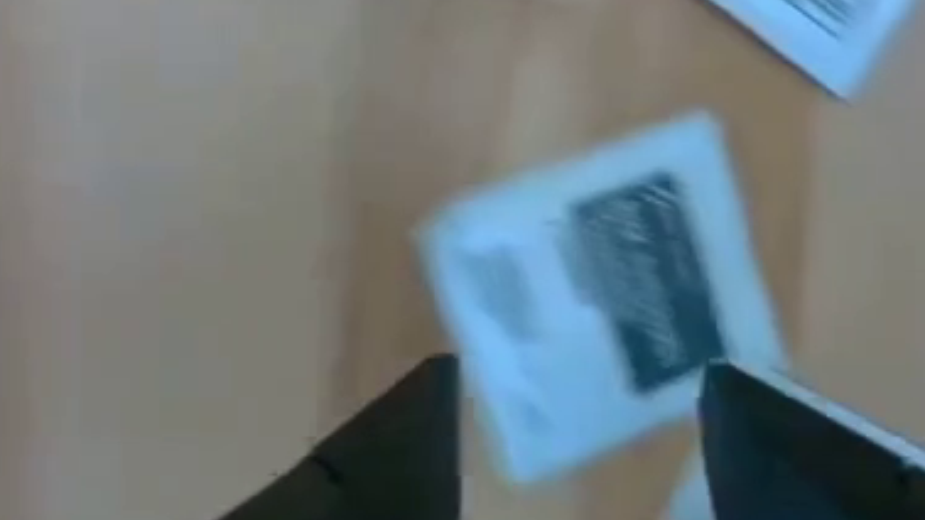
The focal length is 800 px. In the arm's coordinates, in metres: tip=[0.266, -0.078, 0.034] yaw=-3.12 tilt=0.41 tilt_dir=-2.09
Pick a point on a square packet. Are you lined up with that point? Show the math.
Square packet: pixel (602, 288)
Going straight down, the gripper lands at: (538, 365)
Offset right in the image ~ 0.011 m
Offset up in the image ~ 0.013 m
Image right, in the arm's axes = (cos(yaw), sin(yaw)) = (cos(-3.12), sin(-3.12)) = (-1.000, -0.022)
Image up, in the arm's axes = (-sin(yaw), cos(yaw)) = (0.022, -1.000)
Move = offset right * image right + offset up * image up = 0.011 * (-1.000, -0.022) + 0.013 * (0.022, -1.000) = (-0.011, -0.013) m
Goal = tip + move = (0.266, -0.078) + (-0.011, -0.013) = (0.255, -0.091) m
Length of the move = sqrt((-0.011)**2 + (-0.013)**2) = 0.017 m
Lined up (within 0.02 m)? 0.017 < 0.02, so yes
